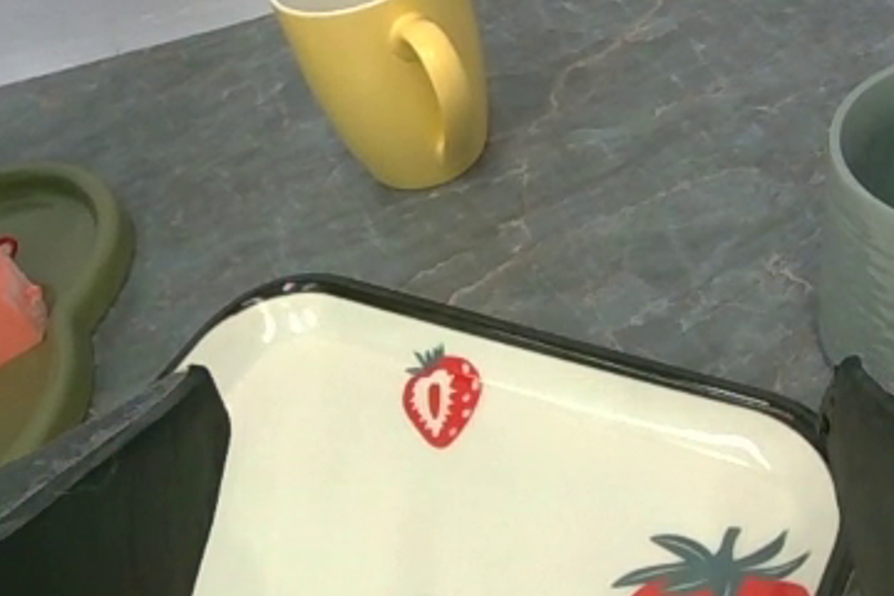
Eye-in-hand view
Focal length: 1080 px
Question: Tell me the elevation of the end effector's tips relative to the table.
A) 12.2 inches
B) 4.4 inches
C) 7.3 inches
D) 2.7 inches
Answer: C) 7.3 inches

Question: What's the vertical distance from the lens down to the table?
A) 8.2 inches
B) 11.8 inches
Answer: B) 11.8 inches

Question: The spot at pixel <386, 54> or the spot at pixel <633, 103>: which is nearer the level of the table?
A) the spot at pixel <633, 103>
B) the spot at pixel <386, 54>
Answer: A) the spot at pixel <633, 103>

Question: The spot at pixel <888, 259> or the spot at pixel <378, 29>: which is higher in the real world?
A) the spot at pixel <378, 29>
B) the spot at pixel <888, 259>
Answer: A) the spot at pixel <378, 29>

